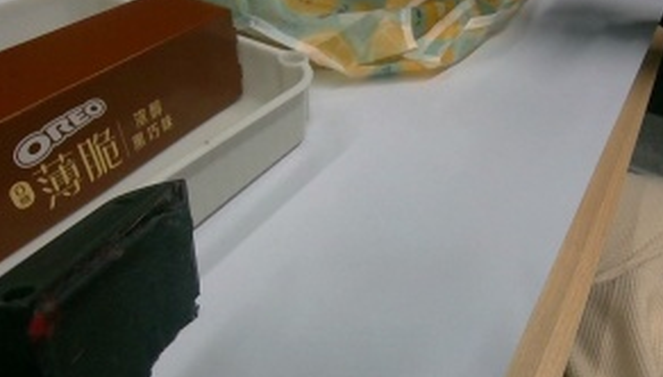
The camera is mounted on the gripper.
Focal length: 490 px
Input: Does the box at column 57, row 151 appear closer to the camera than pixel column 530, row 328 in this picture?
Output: No.
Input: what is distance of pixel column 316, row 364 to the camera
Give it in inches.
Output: About 7 inches from the camera.
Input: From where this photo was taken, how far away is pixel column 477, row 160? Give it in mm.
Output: 262 millimeters.
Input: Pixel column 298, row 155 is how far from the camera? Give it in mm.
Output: Around 265 millimeters.
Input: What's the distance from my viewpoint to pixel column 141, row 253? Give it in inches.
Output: 3 inches, roughly.
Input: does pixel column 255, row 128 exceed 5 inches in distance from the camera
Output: Yes.
